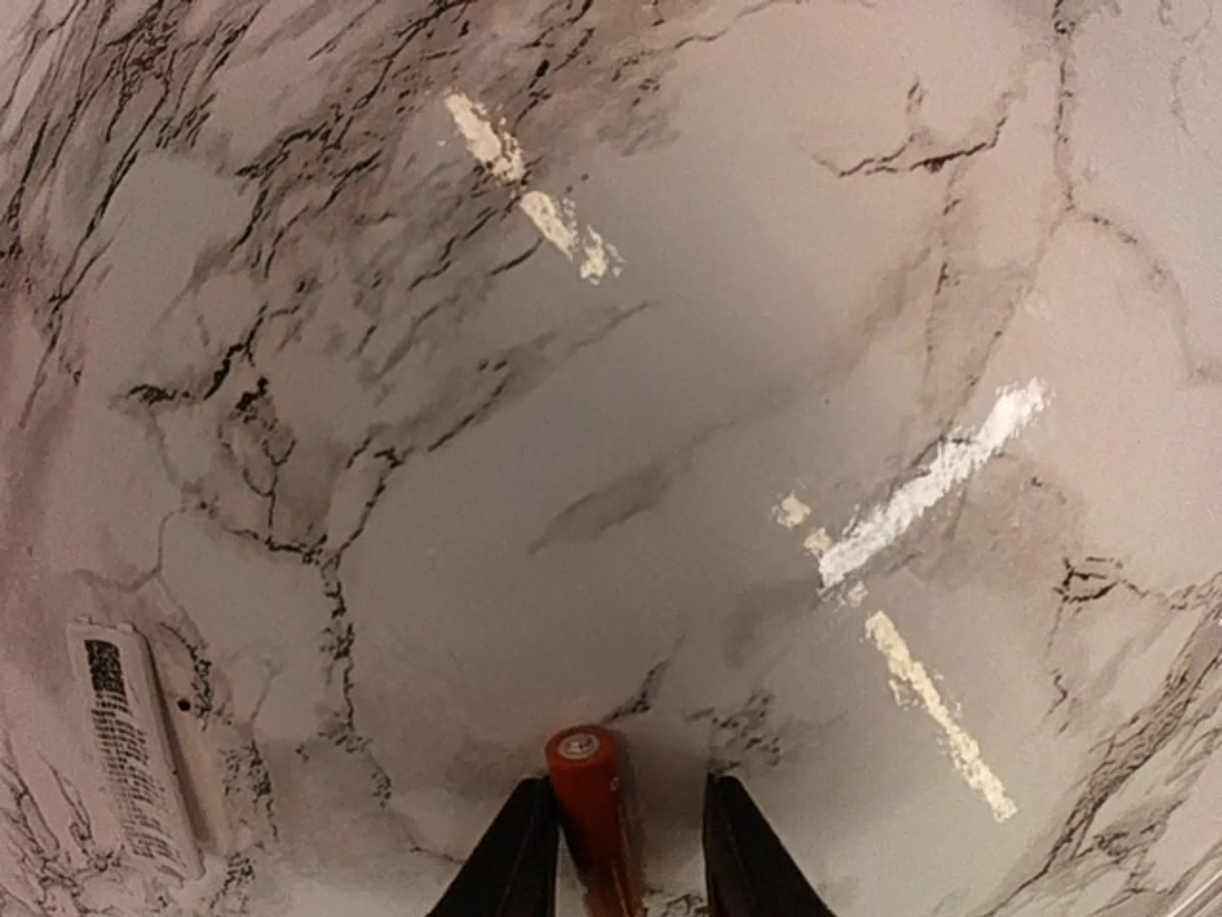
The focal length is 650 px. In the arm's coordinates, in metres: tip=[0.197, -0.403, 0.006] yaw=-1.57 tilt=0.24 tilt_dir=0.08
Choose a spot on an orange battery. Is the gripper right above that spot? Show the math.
Orange battery: at (583, 755)
Spot straight below the gripper: (629, 807)
Offset right in the image ≈ -0.007 m
Offset up in the image ≈ 0.012 m
Image right, in the arm's axes = (cos(yaw), sin(yaw)) = (cos(-1.57), sin(-1.57)) = (0.001, -1.000)
Image up, in the arm's axes = (-sin(yaw), cos(yaw)) = (1.000, 0.001)
Move = offset right * image right + offset up * image up = -0.007 * (0.001, -1.000) + 0.012 * (1.000, 0.001) = (0.012, 0.007) m
Target = tip + move = (0.197, -0.403) + (0.012, 0.007) = (0.209, -0.396) m
Distance to move = sqrt(0.012^2 + 0.007^2) = 0.014 m
Lined up (within 0.02 m)? 0.014 < 0.02, so yes
